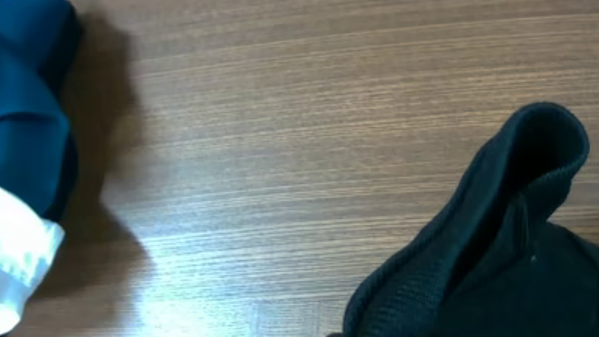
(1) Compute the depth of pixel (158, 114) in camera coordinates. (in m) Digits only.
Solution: 0.368
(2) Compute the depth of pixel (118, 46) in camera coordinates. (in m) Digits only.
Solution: 0.404
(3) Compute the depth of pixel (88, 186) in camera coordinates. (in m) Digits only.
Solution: 0.360
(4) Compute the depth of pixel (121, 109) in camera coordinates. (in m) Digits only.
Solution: 0.379
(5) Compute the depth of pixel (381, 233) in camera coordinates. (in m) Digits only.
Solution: 0.288
